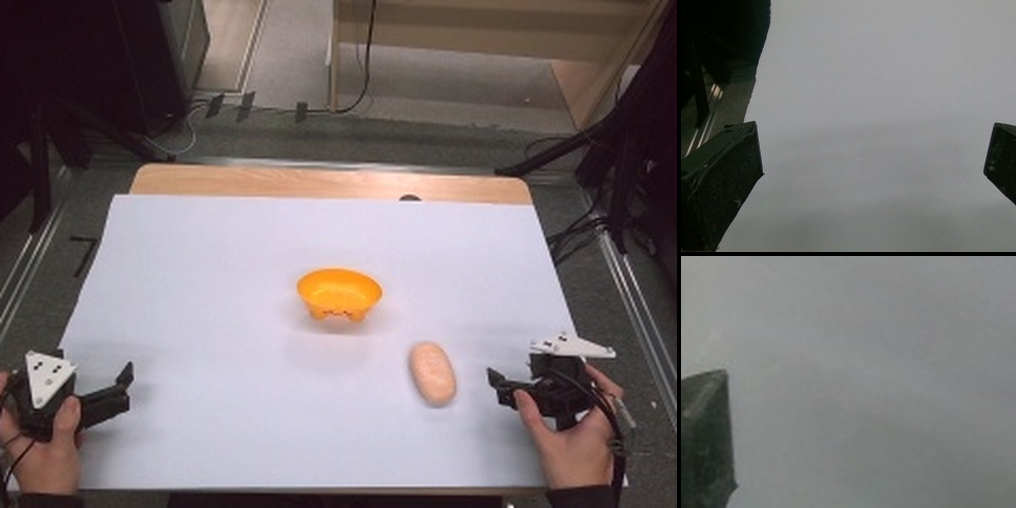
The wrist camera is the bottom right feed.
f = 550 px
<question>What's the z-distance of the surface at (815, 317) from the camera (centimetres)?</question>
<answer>It's roughly 14.9 centimetres from the lens.</answer>
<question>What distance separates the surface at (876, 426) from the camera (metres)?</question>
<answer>Its depth is about 0.136 metres.</answer>
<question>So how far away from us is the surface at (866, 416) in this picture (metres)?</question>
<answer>It's roughly 0.137 metres from the lens.</answer>
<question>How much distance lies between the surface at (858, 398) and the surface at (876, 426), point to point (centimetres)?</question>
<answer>approx 0.9 centimetres</answer>
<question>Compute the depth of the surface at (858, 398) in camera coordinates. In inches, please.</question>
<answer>5.5 inches or so.</answer>
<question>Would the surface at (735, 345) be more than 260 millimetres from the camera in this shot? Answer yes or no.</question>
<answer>no</answer>
